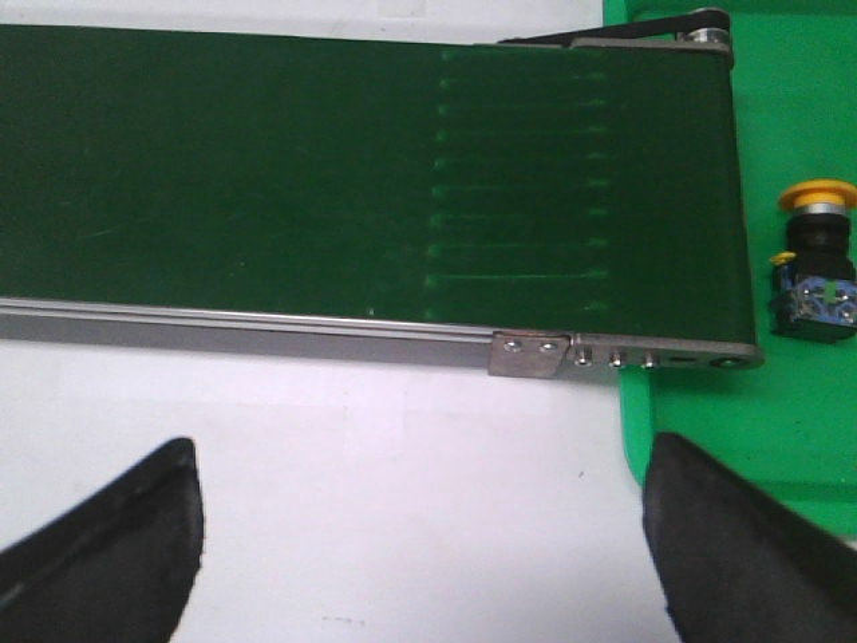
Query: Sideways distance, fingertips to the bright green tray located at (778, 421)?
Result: 6.9 inches right
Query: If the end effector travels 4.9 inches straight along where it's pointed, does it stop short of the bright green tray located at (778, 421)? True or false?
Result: True
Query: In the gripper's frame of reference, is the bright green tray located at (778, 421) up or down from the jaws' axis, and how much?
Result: 4.0 inches down
